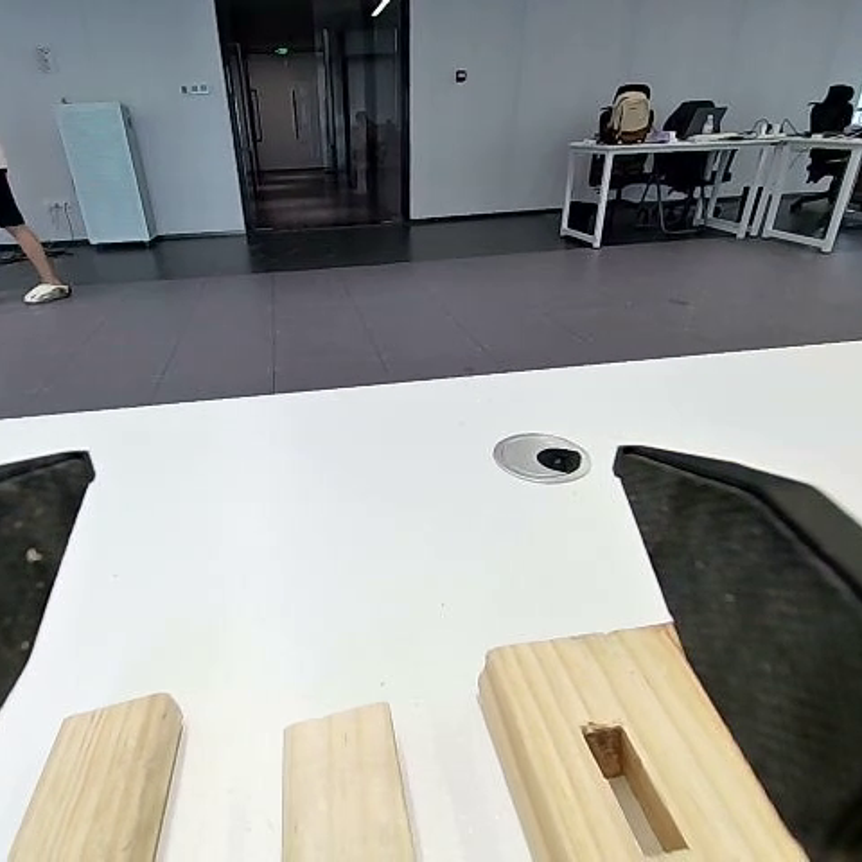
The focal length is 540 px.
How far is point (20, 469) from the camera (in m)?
0.081
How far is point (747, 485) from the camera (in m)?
0.065
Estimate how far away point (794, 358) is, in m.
0.522
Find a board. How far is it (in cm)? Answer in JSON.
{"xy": [97, 803], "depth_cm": 16.3}
